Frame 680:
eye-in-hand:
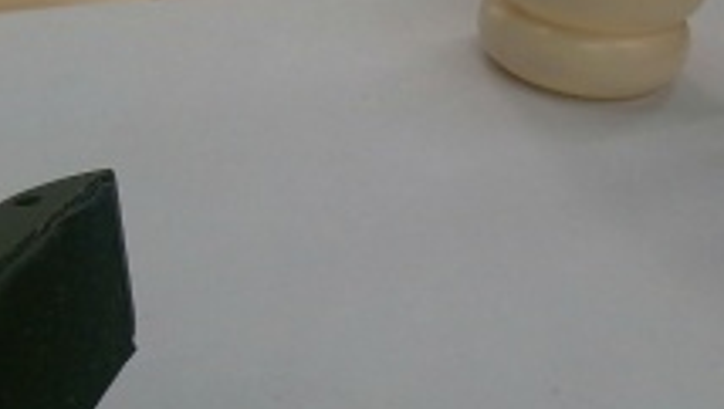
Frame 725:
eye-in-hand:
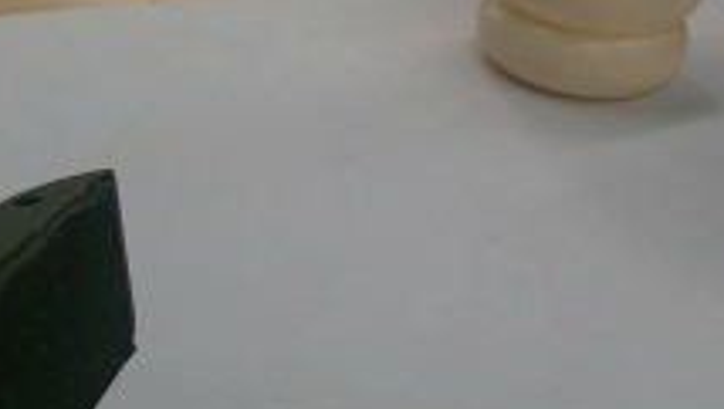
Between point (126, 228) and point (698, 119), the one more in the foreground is point (126, 228).
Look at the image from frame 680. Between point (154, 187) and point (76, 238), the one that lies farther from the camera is point (154, 187).
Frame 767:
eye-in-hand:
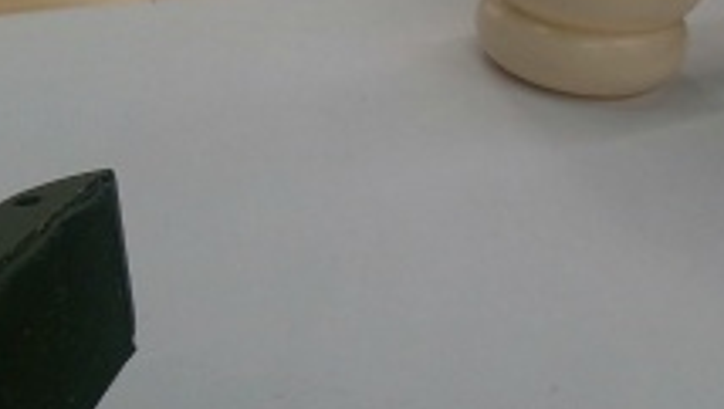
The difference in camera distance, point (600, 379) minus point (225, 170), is -7.5 cm.
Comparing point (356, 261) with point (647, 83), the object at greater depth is point (647, 83).
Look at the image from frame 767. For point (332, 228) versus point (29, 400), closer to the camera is point (29, 400).
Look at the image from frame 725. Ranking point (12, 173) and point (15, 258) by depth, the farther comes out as point (12, 173).
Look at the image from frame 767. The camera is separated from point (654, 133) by 31.2 cm.
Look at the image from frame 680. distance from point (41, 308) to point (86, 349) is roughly 1.0 cm
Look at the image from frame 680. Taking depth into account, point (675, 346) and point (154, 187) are 18.0 cm apart.
